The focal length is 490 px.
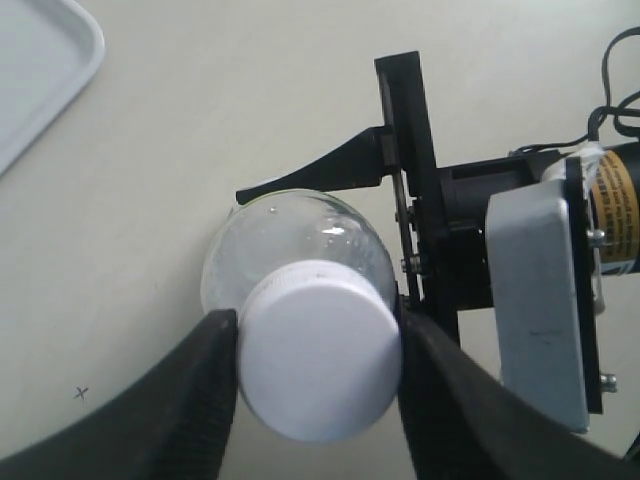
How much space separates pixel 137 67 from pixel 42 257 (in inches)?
5.48

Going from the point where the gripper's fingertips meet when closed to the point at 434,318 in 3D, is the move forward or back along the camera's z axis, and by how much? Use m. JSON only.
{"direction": "forward", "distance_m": 0.086}

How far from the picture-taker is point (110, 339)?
1.029 ft

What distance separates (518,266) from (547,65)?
0.927 ft

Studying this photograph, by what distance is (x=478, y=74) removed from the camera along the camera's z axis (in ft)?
1.183

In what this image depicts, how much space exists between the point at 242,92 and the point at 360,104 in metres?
0.083

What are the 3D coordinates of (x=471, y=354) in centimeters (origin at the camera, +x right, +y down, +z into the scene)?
(10.4, 9.2, 33.5)

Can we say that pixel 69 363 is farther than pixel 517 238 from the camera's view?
Yes

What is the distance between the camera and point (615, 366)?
1.125 feet

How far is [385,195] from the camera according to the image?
1.129 ft

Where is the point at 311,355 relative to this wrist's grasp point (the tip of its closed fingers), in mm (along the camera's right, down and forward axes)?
(-3, -6, -26)

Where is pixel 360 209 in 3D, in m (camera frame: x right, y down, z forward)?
(0.030, -0.006, 0.341)

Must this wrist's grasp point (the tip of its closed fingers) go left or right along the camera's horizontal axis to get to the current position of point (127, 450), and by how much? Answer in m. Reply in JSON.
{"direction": "left", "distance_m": 0.026}

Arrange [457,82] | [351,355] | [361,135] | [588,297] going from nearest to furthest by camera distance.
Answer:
[351,355] < [588,297] < [361,135] < [457,82]

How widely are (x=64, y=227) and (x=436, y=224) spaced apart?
0.802 ft

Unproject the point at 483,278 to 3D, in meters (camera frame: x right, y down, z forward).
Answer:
(0.064, 0.023, 0.192)

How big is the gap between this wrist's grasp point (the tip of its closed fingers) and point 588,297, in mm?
76

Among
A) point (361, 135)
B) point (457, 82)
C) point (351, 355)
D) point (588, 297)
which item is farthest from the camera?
point (457, 82)

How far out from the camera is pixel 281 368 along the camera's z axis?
8.8 centimetres

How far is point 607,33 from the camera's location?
375mm

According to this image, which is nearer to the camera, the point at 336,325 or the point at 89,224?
the point at 336,325

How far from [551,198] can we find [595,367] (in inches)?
1.97

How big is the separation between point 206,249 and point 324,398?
0.238 m

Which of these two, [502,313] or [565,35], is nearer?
[502,313]

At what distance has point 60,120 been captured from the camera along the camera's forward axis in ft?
1.073

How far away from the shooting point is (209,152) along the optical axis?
33.4cm

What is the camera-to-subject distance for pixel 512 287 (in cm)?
14.3
